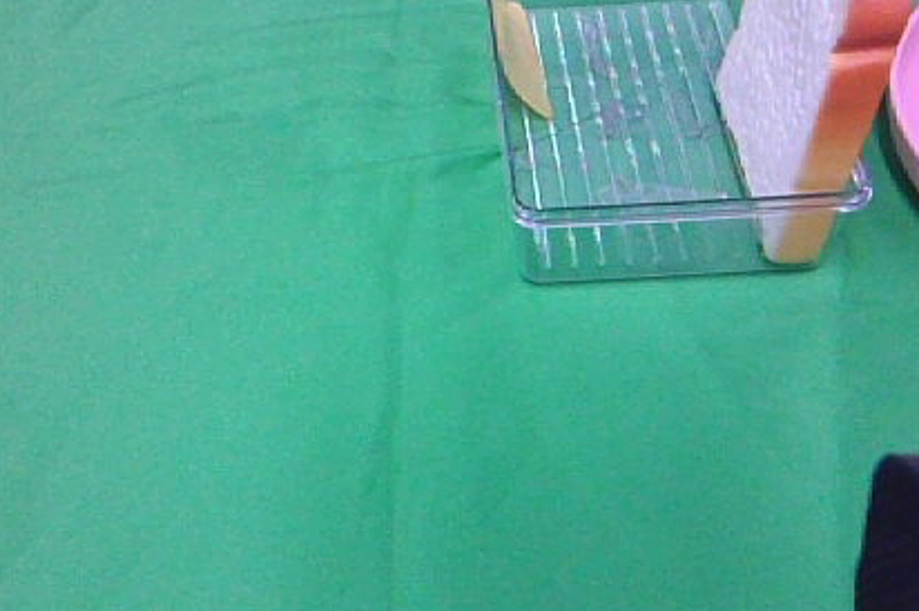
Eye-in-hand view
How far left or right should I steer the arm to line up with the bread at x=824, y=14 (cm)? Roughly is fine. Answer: 14 centimeters right.
